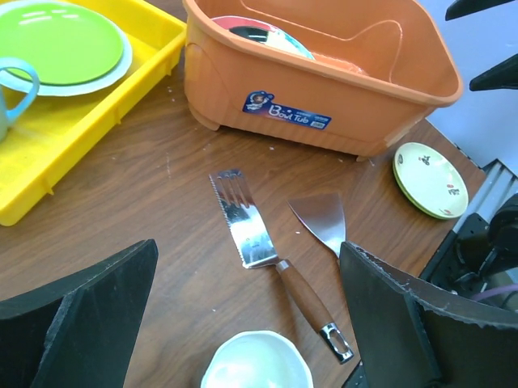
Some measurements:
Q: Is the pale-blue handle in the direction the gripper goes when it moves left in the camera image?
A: yes
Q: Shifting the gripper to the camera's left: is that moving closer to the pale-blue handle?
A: yes
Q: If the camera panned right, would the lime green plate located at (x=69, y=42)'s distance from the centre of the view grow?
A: yes
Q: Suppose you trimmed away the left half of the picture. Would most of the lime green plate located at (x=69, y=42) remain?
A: no
